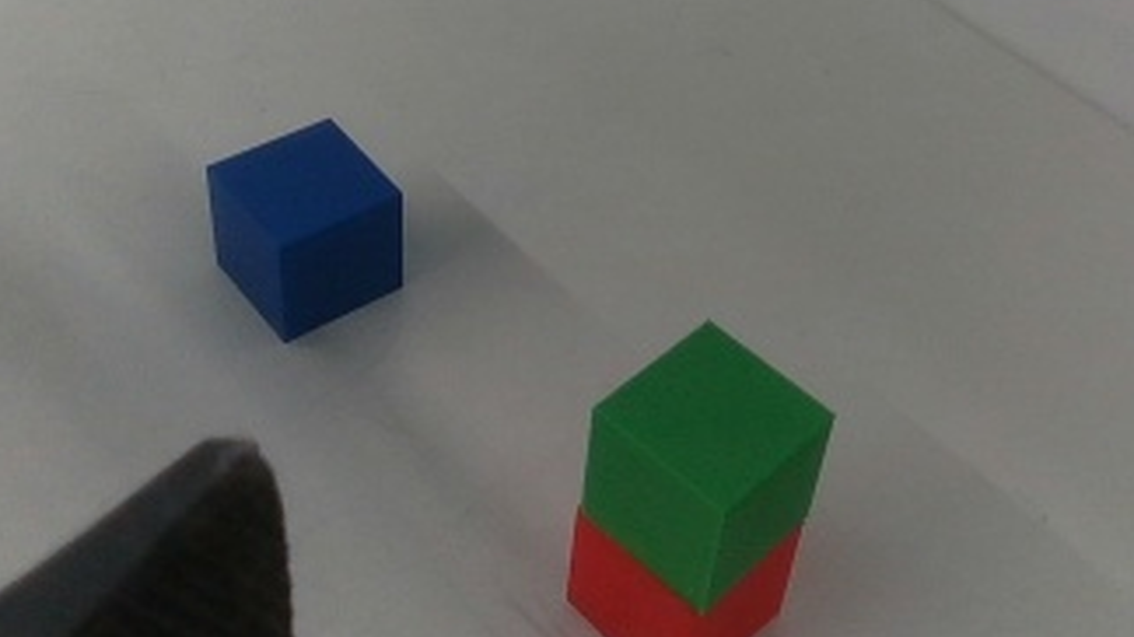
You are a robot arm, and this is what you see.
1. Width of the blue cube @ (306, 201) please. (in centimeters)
8
